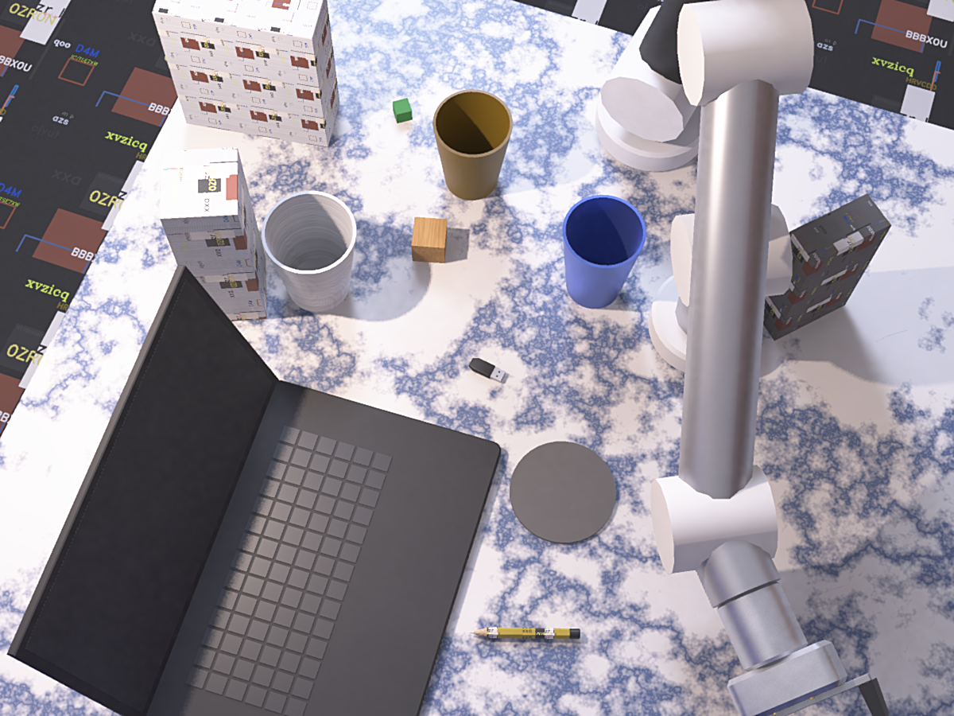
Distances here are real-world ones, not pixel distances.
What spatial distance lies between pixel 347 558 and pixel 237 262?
0.30 m

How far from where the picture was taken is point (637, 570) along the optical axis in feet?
4.41

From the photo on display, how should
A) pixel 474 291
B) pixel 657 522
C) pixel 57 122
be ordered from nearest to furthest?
pixel 657 522 → pixel 474 291 → pixel 57 122

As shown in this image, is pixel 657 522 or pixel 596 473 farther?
pixel 596 473

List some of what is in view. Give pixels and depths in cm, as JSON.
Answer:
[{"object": "block", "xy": [429, 239], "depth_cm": 144.5}, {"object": "box", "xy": [826, 264], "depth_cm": 130.8}]

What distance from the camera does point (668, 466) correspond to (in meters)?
1.39

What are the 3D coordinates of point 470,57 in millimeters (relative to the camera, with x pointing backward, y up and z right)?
(-1579, 337, -8)

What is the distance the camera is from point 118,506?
1179 mm

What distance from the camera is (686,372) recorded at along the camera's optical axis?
47.72 inches

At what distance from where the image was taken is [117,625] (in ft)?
3.95

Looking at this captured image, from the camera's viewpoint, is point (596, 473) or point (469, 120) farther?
point (469, 120)

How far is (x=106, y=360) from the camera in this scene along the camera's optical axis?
4.661 ft

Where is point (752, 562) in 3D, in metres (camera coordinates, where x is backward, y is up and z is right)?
(-1.194, -0.174, 0.234)

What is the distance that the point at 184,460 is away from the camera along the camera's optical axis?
126.4 centimetres

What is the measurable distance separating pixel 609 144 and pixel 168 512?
0.61 metres

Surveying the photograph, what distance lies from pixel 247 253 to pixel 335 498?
0.817 feet

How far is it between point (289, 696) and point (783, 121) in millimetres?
811

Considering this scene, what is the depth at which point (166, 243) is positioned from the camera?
147.6 cm
